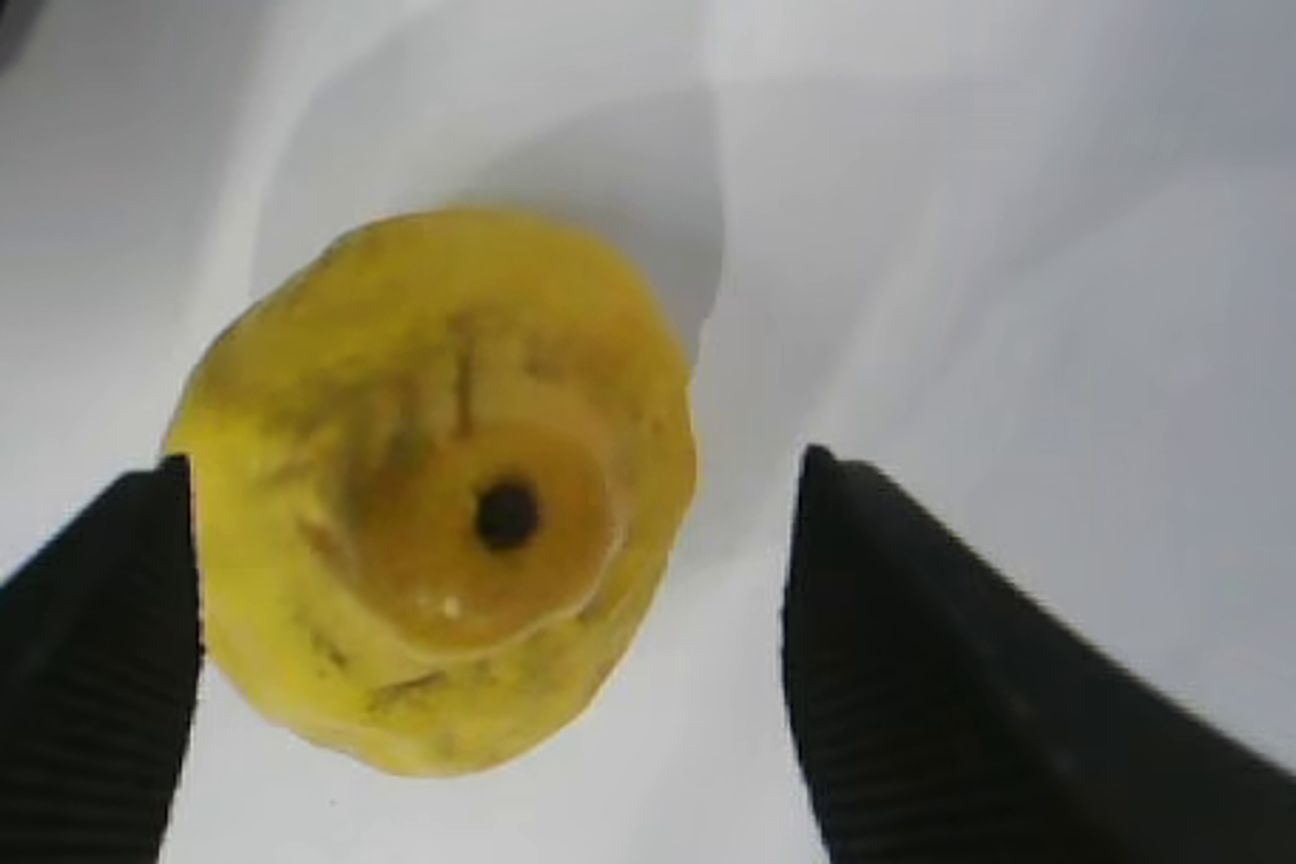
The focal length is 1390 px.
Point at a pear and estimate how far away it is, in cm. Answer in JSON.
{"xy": [436, 487], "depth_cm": 14.3}
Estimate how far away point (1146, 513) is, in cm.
21.5
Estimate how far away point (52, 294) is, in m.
0.226
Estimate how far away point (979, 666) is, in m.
0.085
